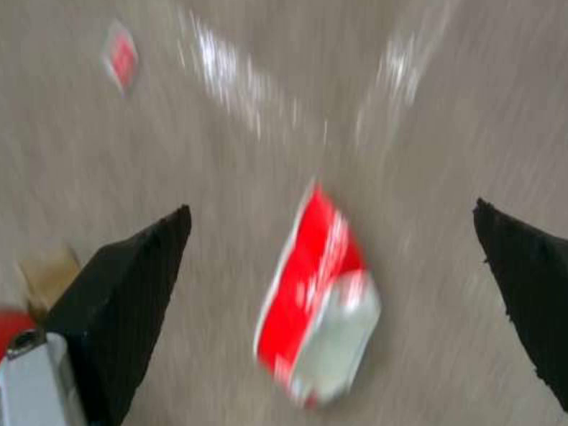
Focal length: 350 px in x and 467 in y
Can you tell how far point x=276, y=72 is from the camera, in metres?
about 0.411 metres
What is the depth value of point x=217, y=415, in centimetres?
about 45.0 centimetres
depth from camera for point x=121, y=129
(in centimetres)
about 52.9 centimetres
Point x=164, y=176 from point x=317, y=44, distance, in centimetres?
about 24.7 centimetres
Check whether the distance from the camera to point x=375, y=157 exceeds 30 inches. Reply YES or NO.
NO
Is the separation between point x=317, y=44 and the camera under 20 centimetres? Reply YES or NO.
NO
